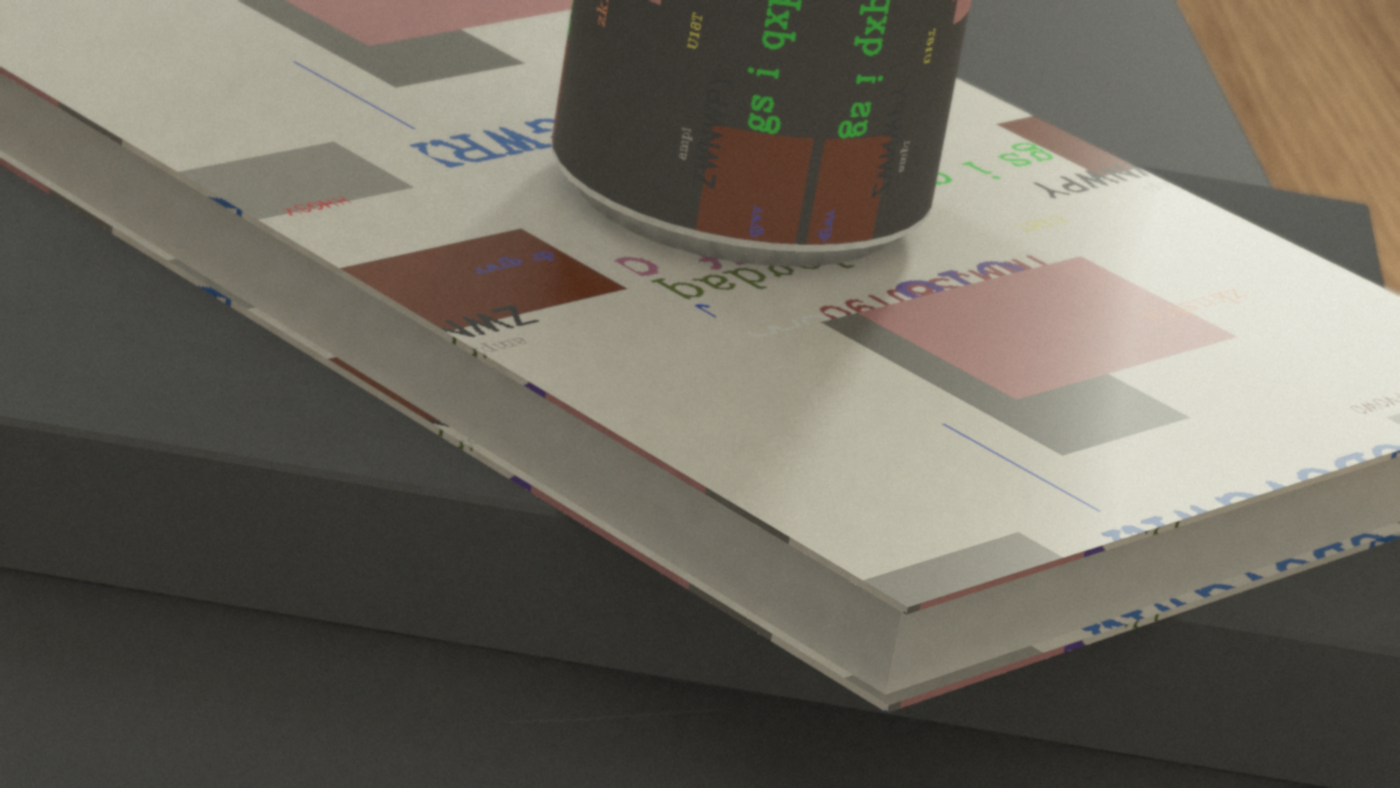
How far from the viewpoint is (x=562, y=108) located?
62.0cm

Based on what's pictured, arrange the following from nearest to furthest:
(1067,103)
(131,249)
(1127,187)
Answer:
(131,249)
(1127,187)
(1067,103)

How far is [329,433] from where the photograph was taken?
57.6cm

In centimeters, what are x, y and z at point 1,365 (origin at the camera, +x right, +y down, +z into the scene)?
(-8.8, -0.4, 58.0)

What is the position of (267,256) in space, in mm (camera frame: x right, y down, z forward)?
(-57, -18, 601)

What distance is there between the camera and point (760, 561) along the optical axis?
544 mm

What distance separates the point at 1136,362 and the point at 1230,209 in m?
0.10

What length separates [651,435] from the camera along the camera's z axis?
1.828ft

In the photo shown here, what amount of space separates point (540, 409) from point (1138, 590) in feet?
0.25

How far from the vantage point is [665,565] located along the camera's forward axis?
55.5 centimetres

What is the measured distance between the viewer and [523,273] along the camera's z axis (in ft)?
1.96

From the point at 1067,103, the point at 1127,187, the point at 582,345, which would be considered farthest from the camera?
the point at 1067,103

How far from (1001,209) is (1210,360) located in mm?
50

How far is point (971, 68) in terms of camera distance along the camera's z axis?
2.619 feet

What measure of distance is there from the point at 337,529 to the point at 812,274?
0.08m

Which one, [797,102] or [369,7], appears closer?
[797,102]

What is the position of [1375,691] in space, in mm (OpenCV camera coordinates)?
(84, 37, 570)

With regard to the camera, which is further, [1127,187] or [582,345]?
[1127,187]

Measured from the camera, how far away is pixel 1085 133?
0.78 m

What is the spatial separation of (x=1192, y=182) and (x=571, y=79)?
0.423 ft

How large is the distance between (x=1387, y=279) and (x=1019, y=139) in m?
1.83

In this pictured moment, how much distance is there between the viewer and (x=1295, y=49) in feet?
9.15
